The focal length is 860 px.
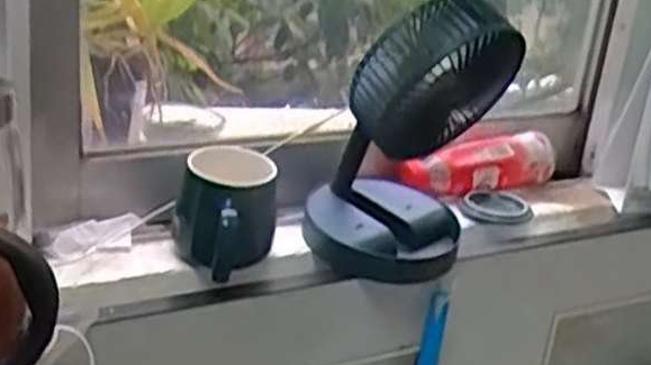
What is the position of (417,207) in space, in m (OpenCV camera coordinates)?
(0.101, 0.027, 0.953)

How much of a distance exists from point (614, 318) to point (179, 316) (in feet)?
2.12

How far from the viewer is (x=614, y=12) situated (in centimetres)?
116.0

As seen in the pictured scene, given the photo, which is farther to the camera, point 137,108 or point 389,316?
point 137,108

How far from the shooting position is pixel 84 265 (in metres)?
0.77

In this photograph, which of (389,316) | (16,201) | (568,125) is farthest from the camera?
(568,125)

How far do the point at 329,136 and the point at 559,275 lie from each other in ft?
1.09

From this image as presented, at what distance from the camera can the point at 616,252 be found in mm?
1101

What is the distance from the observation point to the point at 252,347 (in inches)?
32.08

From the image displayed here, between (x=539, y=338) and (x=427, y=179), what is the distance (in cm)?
23.2

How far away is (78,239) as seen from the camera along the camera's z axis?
2.581ft

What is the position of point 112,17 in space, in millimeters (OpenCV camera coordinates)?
(-298, -232, 1191)

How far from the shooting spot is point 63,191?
83.5 cm

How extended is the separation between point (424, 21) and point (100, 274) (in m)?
0.37

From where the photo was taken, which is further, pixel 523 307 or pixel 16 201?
pixel 523 307

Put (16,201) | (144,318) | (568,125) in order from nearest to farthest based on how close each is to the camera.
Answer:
(16,201) < (144,318) < (568,125)

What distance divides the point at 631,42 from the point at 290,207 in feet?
1.74

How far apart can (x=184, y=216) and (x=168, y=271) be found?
0.05 meters

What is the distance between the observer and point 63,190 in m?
0.83

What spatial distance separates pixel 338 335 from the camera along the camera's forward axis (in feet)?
2.84

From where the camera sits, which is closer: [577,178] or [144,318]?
[144,318]

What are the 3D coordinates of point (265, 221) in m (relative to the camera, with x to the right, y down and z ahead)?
(-0.056, 0.037, 0.799)

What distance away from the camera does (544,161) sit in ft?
3.62
